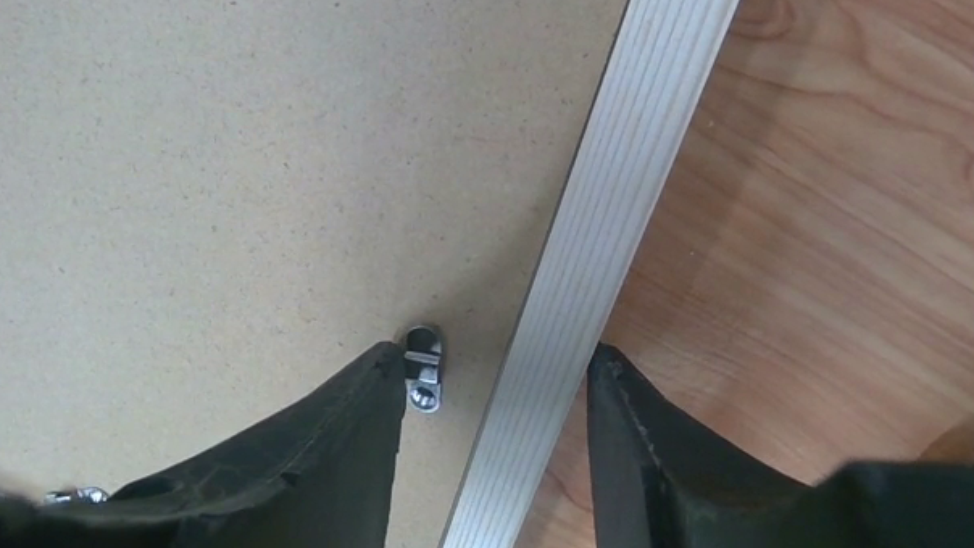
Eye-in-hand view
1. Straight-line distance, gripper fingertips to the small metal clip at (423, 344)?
Approximately 1.5 centimeters.
